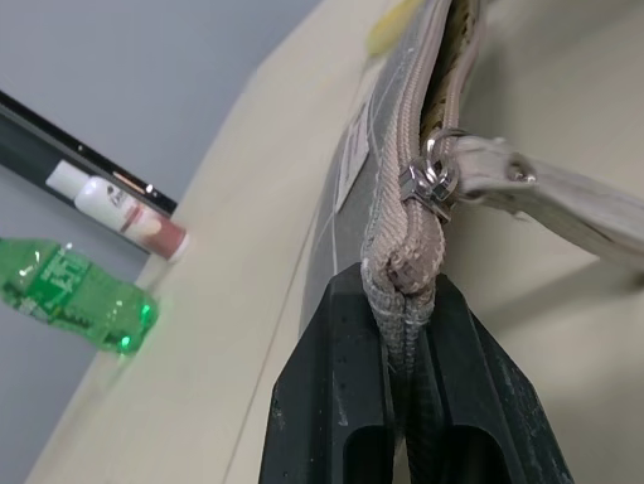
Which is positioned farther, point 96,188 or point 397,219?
point 96,188

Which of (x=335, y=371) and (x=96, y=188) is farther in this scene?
(x=96, y=188)

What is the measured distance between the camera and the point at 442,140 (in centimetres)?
8.1

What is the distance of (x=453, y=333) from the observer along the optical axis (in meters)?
0.07

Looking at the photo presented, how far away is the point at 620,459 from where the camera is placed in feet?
0.29

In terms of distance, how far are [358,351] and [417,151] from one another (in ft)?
0.12

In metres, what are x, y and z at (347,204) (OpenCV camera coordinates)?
(0.007, -0.010, 0.135)

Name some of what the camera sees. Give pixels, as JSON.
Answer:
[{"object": "pull cord", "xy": [565, 202]}]

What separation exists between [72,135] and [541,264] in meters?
0.85

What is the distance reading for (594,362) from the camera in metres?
0.10

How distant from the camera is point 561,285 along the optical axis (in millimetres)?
120

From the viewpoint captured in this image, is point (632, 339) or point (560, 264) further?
point (560, 264)

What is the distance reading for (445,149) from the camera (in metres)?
0.08

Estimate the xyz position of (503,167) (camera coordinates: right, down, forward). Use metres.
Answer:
(0.029, -0.012, 0.079)

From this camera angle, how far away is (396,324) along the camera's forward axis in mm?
71

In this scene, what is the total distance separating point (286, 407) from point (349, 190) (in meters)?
0.08

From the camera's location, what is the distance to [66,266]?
40.7cm

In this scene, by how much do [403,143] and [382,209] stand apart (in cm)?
1.7
